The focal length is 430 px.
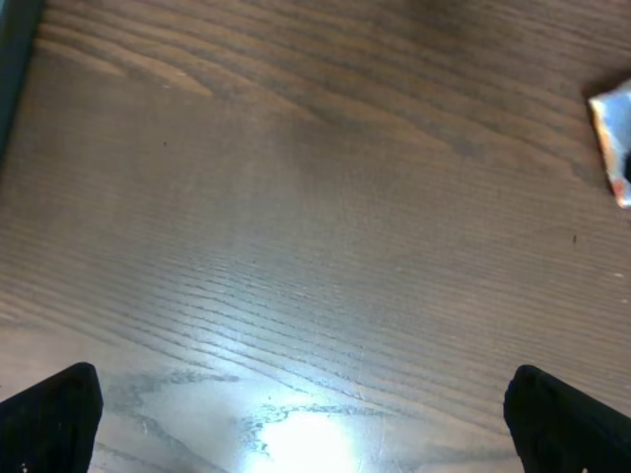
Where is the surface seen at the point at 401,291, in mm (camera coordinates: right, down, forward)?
(58, 37, 293)

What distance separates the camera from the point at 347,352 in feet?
0.971

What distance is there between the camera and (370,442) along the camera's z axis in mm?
301

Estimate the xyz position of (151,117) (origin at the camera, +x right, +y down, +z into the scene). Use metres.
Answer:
(-0.110, -0.080, 0.283)

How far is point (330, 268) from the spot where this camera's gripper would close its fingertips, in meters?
0.198

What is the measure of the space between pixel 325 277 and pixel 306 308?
24mm

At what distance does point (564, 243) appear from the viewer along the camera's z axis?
292mm

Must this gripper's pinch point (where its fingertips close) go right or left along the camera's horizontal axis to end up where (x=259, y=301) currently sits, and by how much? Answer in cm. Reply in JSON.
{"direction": "left", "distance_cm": 3.4}

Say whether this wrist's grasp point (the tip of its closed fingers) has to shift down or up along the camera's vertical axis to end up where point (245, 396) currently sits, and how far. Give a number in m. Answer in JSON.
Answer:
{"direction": "down", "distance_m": 0.078}

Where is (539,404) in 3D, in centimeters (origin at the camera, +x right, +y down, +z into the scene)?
(4.3, 3.2, 8.3)

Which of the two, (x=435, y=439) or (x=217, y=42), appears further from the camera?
(x=435, y=439)

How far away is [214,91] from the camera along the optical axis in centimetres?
28.2

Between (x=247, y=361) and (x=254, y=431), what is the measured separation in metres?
0.051

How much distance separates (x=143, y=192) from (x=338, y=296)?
0.150 meters

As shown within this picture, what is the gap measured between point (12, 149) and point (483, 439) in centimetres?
38.4

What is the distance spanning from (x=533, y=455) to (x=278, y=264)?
218 mm

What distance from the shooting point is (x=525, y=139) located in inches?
11.29

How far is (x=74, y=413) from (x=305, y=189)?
0.218 metres

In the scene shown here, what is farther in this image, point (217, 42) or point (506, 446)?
point (506, 446)

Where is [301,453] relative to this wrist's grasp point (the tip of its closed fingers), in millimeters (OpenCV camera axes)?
(-6, 120, 206)

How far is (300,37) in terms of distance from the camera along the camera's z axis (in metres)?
0.280

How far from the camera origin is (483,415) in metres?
0.300

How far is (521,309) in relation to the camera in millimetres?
295

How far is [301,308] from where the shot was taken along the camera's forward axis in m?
0.293
